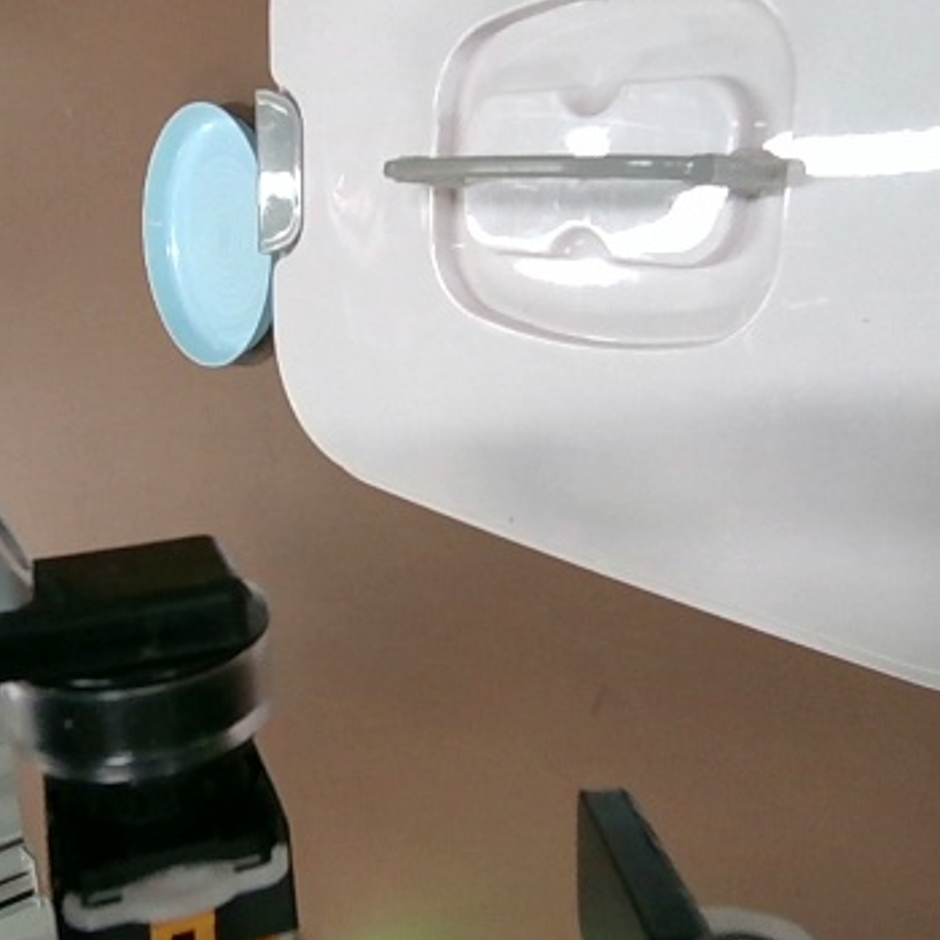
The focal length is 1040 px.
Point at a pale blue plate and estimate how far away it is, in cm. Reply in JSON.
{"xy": [210, 275], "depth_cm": 77.8}
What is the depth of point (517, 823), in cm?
59.4
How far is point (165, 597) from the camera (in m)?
0.161
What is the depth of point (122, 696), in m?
0.159
